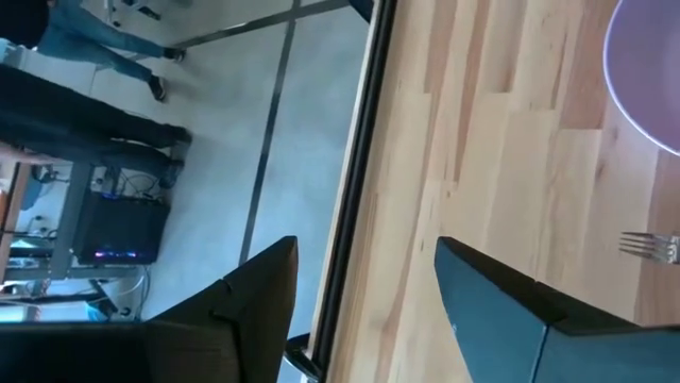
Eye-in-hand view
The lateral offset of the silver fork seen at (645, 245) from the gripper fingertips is 10 in to the right.
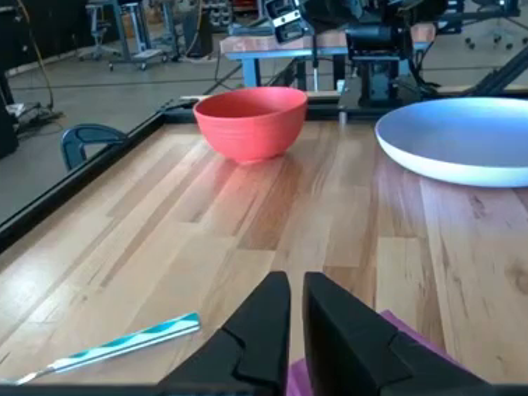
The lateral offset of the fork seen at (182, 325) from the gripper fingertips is 3 in to the left.
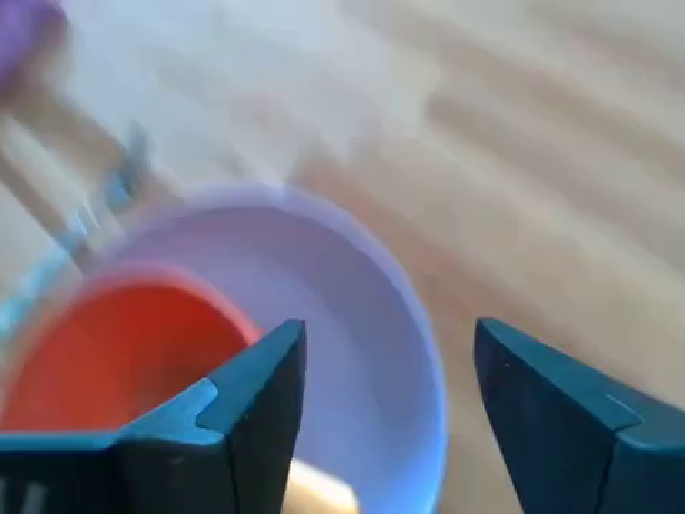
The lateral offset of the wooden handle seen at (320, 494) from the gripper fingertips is 1 in to the left.
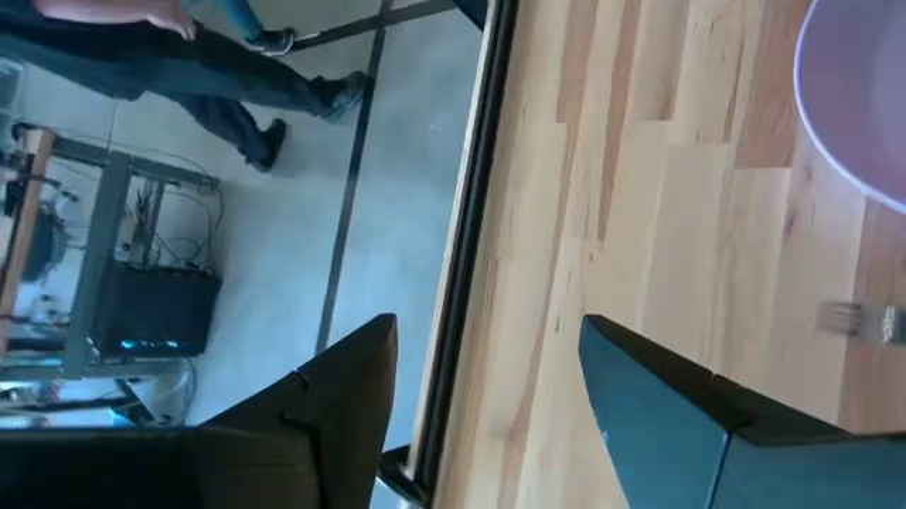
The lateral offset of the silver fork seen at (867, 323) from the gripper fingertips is 10 in to the right.
